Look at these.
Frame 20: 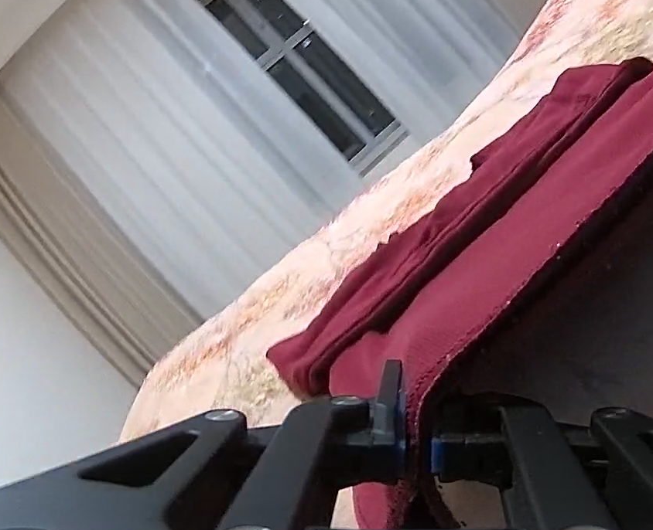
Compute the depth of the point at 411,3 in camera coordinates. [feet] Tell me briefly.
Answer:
Its depth is about 9.7 feet.
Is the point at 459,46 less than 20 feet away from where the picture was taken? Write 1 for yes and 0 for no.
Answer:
1
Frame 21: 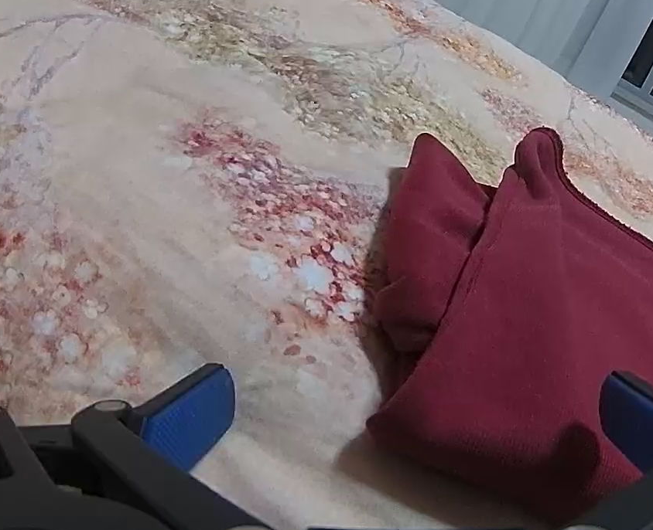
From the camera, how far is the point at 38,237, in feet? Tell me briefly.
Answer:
The camera is 0.5 feet from the point at 38,237.
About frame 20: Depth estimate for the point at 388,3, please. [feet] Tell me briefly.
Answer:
9.7 feet, roughly.
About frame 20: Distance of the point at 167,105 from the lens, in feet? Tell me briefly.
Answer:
Roughly 9.7 feet.
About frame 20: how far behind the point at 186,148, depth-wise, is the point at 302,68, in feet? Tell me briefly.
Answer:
It's 1.8 feet farther away.
